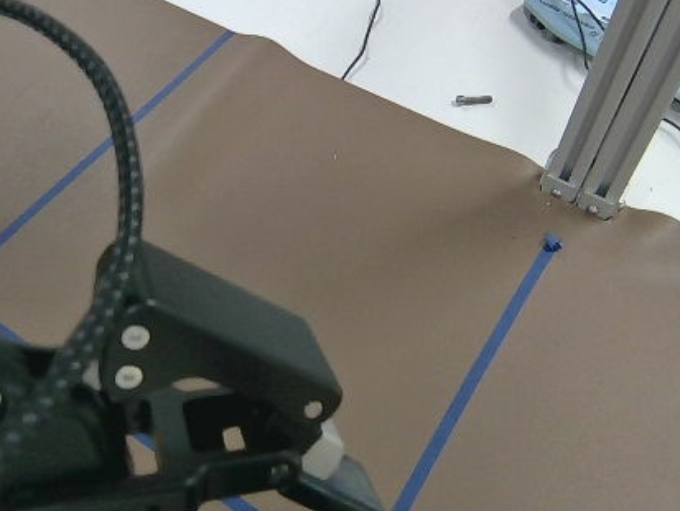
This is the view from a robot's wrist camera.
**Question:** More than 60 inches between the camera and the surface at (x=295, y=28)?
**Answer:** No

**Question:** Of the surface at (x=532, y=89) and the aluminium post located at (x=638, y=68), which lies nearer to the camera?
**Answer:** The aluminium post located at (x=638, y=68)

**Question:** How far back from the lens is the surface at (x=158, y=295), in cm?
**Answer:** Roughly 17.6 centimeters

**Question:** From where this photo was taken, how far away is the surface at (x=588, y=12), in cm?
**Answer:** Roughly 96.9 centimeters

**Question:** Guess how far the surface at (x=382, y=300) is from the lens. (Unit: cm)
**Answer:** Roughly 62.8 centimeters

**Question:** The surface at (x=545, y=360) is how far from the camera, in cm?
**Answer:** Roughly 60.4 centimeters

